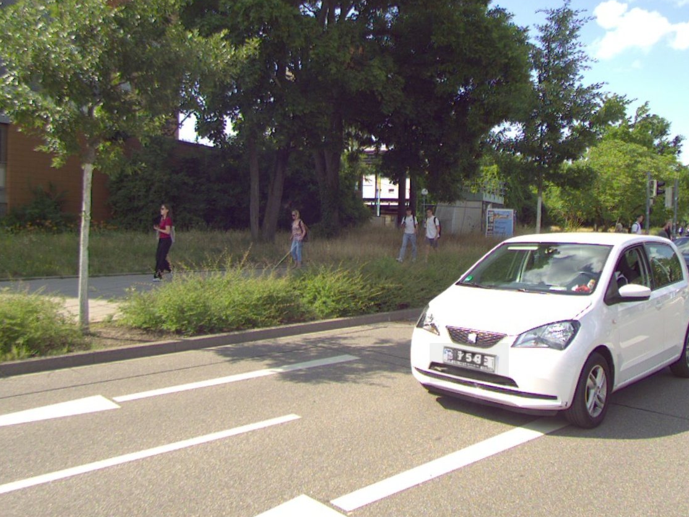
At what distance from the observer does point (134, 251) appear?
16835mm

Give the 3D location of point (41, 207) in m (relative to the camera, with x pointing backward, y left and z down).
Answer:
(-22.84, 11.38, -1.83)

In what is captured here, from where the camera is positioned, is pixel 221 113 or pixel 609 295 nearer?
pixel 609 295

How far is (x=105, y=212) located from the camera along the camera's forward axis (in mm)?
26989

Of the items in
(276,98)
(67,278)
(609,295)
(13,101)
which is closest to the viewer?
(609,295)

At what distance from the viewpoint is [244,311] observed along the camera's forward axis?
8.73 m

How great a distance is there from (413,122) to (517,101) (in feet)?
20.3

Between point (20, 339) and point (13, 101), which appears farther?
point (13, 101)

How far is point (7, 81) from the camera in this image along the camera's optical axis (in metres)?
6.40

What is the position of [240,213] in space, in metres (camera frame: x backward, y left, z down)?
(-30.89, 5.26, -2.20)

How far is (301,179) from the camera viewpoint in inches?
1187

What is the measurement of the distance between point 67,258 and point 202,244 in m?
6.67

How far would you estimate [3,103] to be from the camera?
7461 millimetres

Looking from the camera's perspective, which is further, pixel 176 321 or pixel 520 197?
pixel 520 197

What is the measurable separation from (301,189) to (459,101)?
37.1ft

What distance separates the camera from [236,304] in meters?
8.75

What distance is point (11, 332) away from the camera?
22.1 ft

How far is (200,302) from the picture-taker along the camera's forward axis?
8.34 meters

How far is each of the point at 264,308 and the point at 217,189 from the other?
73.7 feet

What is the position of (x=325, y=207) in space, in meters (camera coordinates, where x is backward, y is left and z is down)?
(-26.83, 0.81, -2.14)

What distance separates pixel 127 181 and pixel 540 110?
60.3ft

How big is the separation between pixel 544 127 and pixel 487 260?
952cm

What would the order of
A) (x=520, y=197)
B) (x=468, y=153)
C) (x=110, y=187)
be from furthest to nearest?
(x=520, y=197)
(x=110, y=187)
(x=468, y=153)
